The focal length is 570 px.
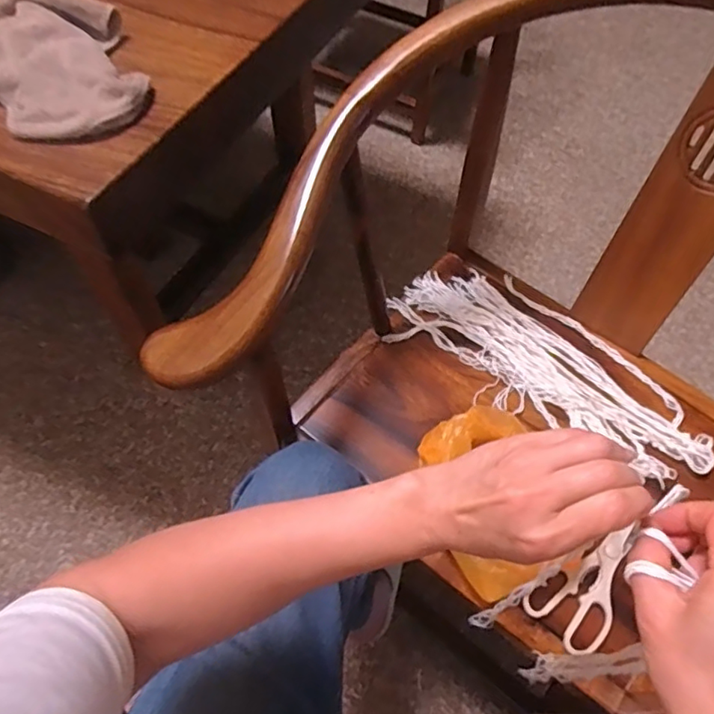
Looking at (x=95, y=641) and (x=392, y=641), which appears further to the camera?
(x=392, y=641)

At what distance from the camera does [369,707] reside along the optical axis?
934 millimetres

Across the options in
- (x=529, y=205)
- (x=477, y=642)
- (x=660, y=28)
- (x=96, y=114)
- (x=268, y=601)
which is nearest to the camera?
(x=268, y=601)

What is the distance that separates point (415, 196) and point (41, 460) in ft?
3.644

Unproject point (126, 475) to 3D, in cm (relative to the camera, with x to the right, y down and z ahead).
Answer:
(-46.3, 24.6, 120.3)

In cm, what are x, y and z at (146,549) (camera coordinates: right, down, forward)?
(-12.2, 11.4, 34.4)

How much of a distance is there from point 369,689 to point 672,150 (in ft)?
3.015

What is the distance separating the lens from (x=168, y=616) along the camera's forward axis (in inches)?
12.91

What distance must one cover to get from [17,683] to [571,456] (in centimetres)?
27.7

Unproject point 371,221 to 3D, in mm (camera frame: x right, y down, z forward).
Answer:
(47, -361, 1567)

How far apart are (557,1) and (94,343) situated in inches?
47.48

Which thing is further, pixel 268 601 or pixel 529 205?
pixel 529 205

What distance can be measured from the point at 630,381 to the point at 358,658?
2.154ft

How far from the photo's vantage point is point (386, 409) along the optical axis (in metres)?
0.753

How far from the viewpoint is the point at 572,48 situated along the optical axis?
2.088 meters

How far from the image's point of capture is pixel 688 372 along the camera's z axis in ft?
4.231

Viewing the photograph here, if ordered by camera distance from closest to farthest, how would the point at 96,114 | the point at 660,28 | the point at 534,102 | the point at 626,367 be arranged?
the point at 96,114, the point at 626,367, the point at 534,102, the point at 660,28

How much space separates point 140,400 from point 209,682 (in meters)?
0.915

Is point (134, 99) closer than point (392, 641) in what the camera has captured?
Yes

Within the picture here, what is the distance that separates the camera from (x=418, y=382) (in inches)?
30.30

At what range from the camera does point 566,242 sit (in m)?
1.513

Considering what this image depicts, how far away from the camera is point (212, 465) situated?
1.199m

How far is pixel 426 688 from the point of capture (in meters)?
0.945
